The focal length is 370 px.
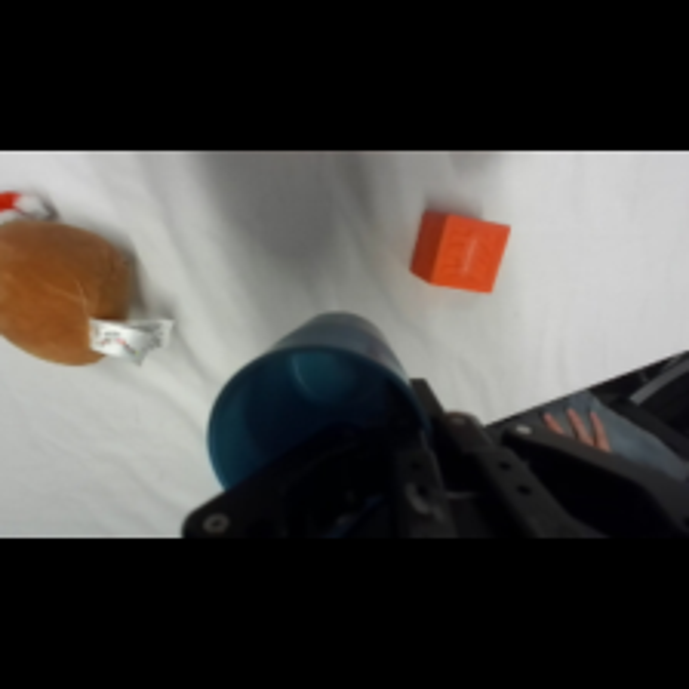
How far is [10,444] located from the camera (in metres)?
0.360

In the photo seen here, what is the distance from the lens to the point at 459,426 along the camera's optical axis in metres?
0.114

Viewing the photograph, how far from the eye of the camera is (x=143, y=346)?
274mm

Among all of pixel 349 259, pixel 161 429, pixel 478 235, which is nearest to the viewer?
pixel 478 235

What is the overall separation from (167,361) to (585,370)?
0.440 meters

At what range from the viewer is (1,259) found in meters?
0.241

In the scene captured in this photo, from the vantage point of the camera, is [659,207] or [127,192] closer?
[127,192]

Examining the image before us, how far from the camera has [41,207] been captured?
0.284 meters

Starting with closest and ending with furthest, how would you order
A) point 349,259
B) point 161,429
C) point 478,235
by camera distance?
point 478,235 < point 349,259 < point 161,429

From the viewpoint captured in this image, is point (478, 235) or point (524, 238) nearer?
point (478, 235)

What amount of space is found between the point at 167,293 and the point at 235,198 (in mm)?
103

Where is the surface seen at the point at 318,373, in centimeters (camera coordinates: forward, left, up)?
(19.3, 1.4, -1.3)

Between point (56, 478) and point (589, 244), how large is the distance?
0.581 m

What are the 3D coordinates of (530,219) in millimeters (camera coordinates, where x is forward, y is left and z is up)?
(347, -172, 121)

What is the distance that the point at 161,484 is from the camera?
399 mm

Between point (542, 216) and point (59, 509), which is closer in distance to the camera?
point (542, 216)

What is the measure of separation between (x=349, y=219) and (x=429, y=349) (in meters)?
0.150

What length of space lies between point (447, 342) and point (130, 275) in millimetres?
292

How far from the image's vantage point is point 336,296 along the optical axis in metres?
0.349

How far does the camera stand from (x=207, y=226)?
0.314m

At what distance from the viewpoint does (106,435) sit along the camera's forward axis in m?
0.370

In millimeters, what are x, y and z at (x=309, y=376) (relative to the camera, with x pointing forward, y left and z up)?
(193, 19, -14)

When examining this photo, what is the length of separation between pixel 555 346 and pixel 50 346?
17.78 inches
